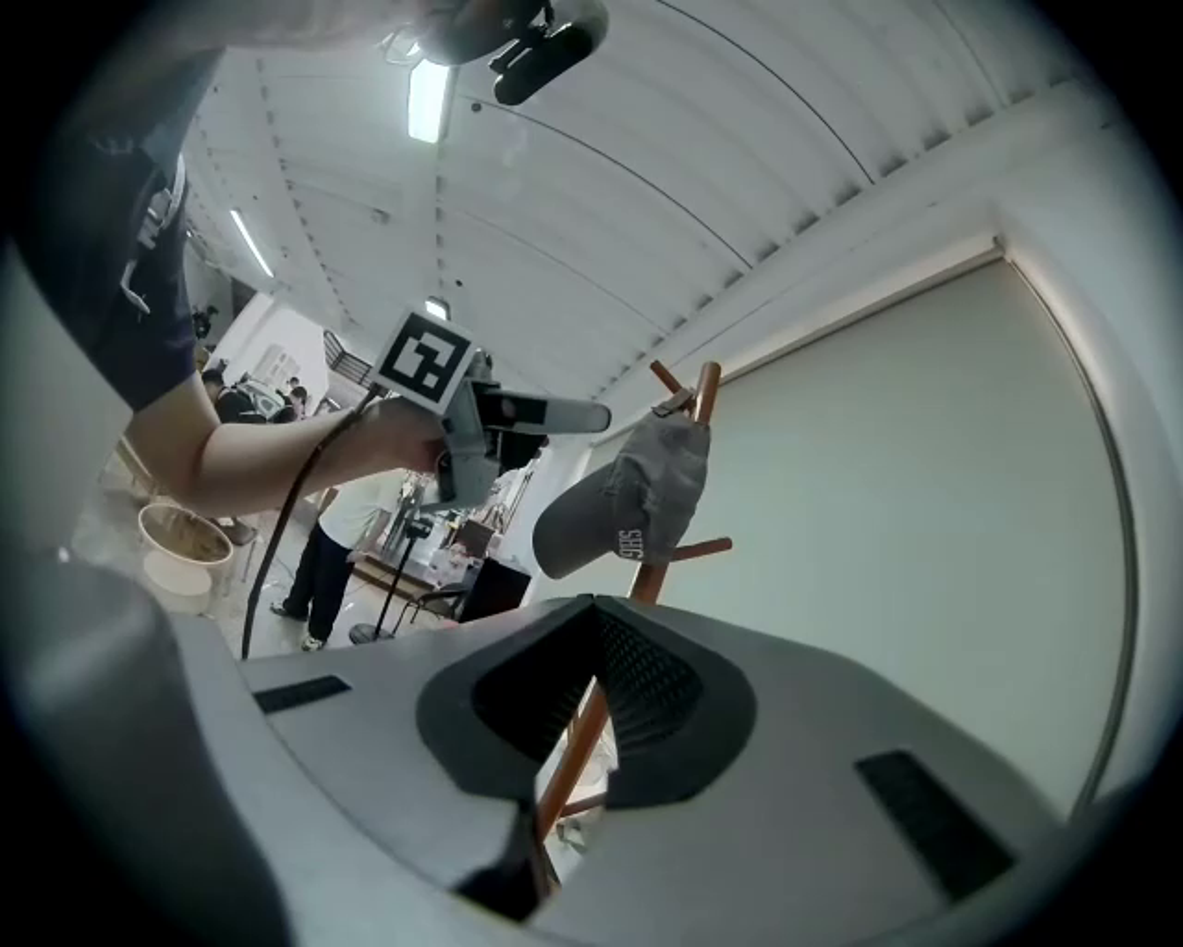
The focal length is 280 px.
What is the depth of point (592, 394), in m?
3.157
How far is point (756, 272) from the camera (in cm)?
116.3
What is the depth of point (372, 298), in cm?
266.9
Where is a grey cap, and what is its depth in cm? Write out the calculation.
Pixel: (634, 507)
Endpoints: (603, 468), (675, 545)
Apparent size = sqrt((675 - 603)^2 + (545 - 468)^2) = 105 px
Actual size: about 12.1 cm
Distance from the camera = focal length * actual size / apparent size = 280 * 12.1 / 105 = 32.3 cm
